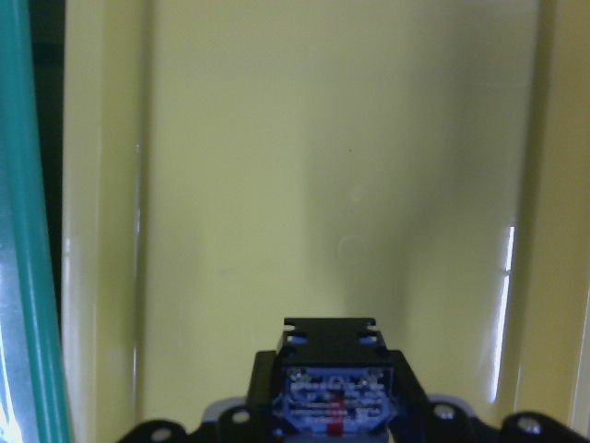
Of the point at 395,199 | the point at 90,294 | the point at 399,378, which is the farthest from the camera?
the point at 395,199

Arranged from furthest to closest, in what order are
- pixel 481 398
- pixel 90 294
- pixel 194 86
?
1. pixel 481 398
2. pixel 194 86
3. pixel 90 294

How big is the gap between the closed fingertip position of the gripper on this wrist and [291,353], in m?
0.033

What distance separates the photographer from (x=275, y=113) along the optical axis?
0.213m

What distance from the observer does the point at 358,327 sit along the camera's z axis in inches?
5.98

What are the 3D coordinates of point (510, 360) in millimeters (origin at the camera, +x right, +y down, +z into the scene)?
(124, 81, 249)

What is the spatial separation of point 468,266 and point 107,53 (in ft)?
0.676

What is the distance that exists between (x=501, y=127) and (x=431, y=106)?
0.138 ft

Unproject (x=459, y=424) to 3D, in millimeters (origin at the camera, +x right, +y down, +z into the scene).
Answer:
(39, 49, 103)

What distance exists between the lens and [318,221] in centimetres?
22.2

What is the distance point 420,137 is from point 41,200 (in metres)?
0.180

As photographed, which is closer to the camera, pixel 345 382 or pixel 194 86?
pixel 345 382

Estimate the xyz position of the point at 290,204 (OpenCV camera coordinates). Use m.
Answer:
(-0.003, -0.009, 0.219)

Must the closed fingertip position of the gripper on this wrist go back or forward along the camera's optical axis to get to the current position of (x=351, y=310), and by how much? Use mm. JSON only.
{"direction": "forward", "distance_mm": 69}

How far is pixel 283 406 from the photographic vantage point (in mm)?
118

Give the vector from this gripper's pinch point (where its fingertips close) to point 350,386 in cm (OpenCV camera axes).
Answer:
(0.4, -0.8, -3.2)

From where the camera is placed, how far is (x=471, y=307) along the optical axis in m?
0.241

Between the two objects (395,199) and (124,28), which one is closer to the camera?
(124,28)

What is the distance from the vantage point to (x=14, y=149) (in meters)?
0.167

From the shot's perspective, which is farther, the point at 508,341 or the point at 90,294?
the point at 508,341

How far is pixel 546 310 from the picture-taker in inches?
9.22

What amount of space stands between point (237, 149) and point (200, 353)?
105 millimetres

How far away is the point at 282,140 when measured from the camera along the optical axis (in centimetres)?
21.5

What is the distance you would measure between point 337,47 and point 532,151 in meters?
0.121

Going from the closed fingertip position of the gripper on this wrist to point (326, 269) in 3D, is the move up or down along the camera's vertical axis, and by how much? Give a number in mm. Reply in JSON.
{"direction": "up", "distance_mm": 32}

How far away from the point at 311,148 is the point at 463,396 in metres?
0.167

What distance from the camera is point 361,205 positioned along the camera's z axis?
0.225 meters
